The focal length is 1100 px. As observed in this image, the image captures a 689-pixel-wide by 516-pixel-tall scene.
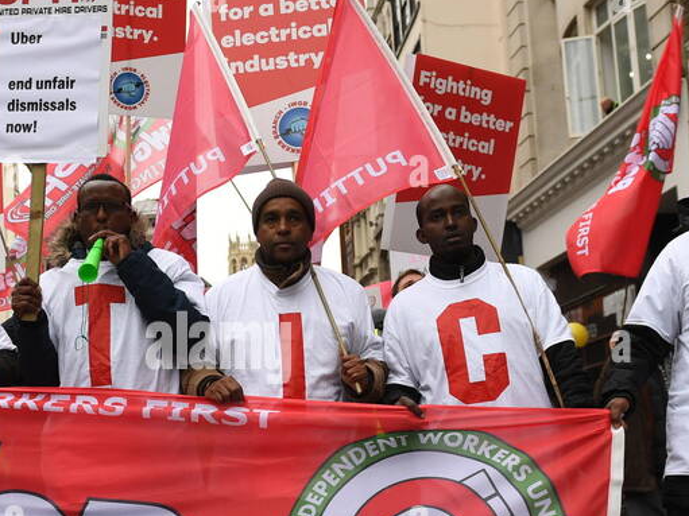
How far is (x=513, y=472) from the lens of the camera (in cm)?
402

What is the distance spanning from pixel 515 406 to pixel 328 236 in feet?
4.36

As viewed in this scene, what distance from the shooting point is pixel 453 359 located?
14.3 ft

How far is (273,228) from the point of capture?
14.0 feet

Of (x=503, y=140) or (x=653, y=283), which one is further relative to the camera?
(x=503, y=140)

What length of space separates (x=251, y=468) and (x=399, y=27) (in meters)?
28.6

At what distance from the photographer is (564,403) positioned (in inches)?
170

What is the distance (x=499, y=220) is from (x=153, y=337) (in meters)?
3.52

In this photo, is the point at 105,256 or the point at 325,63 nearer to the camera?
the point at 105,256

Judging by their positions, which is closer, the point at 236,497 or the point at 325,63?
the point at 236,497

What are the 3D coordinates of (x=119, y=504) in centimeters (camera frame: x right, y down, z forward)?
(-85, 93, 405)

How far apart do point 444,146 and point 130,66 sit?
4.23 metres

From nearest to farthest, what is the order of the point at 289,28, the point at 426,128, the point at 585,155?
1. the point at 426,128
2. the point at 289,28
3. the point at 585,155

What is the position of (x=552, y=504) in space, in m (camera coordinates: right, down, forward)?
(0.74, 0.89, 3.98)

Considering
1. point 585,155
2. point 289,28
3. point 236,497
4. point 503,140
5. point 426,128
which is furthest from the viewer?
point 585,155

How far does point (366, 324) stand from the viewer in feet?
14.7

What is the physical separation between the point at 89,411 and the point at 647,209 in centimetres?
282

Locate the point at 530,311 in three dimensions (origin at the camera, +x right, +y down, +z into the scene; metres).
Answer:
(0.72, 0.22, 4.43)

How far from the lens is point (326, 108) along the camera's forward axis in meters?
5.47

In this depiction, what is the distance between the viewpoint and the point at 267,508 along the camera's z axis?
4.01 m

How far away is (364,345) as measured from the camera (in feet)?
14.6

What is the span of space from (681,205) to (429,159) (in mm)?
1094

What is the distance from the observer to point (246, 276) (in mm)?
4402
